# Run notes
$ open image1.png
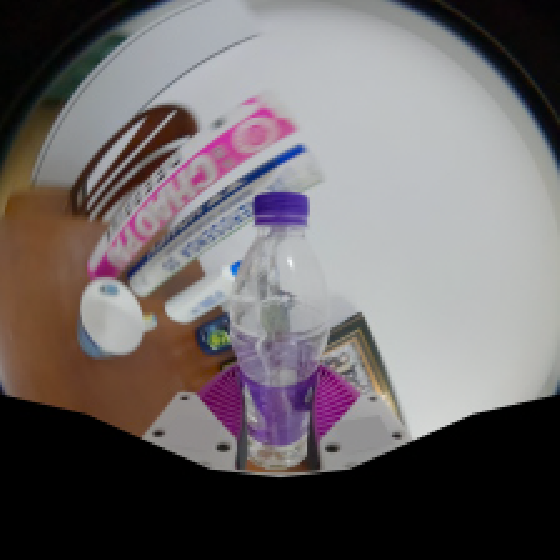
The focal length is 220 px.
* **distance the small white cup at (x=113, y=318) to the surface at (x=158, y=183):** 7.2in.
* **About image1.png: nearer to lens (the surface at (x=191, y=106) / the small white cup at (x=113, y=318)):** The small white cup at (x=113, y=318).
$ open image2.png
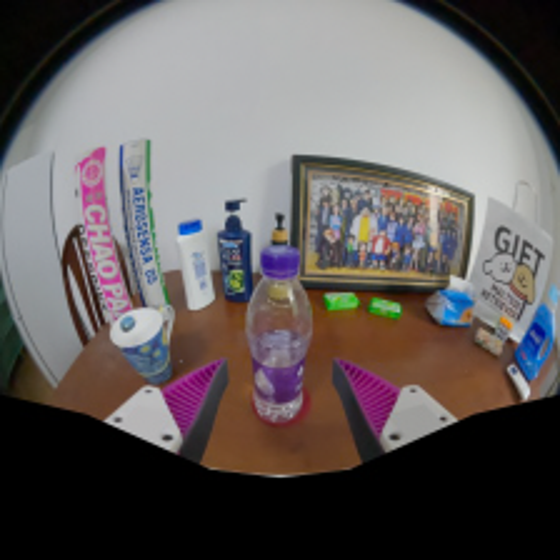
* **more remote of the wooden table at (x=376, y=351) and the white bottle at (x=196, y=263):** The white bottle.
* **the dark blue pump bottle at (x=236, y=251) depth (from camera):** 18.2in.
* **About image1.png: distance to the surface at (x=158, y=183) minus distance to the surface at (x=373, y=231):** -12.5in.
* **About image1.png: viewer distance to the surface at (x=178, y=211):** 9.5in.
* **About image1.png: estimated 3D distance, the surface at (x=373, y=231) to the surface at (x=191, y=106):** 30.0in.
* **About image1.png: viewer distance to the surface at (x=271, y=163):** 10.5in.
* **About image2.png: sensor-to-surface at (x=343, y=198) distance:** 20.4in.
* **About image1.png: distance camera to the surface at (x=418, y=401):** 21.5in.
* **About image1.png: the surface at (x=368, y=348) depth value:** 19.5in.
